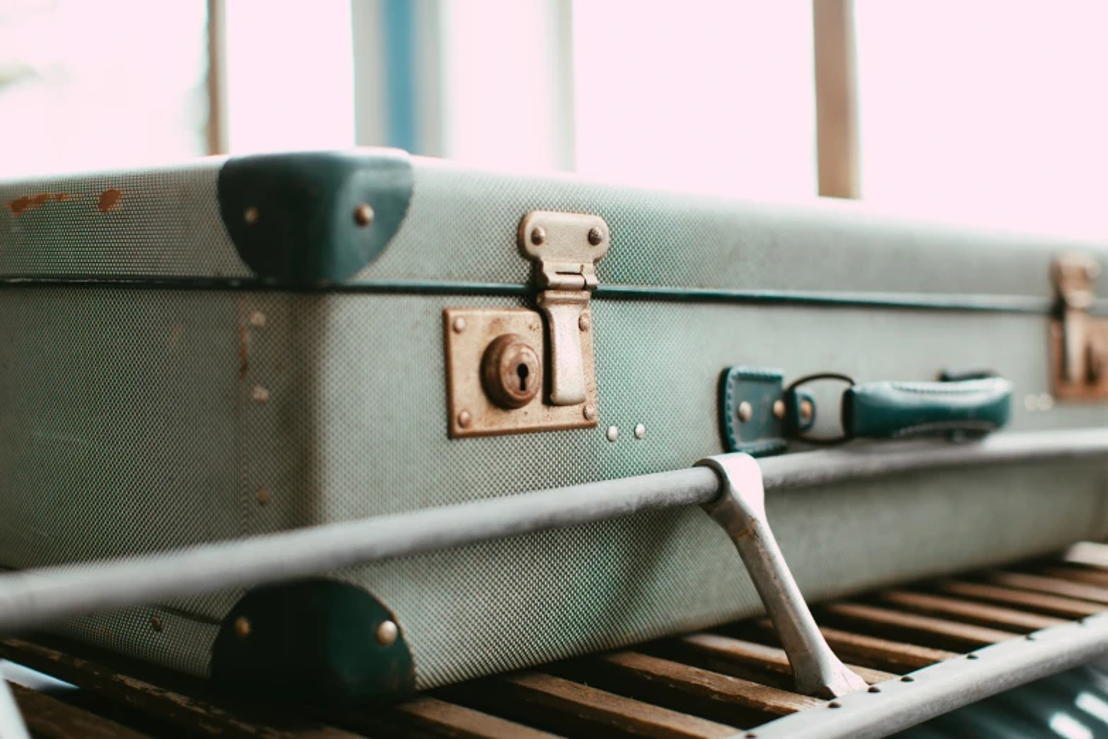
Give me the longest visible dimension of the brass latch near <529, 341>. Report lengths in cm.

7.9

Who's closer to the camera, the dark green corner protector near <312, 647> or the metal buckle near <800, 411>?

dark green corner protector

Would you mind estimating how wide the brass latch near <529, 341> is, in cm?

5.2

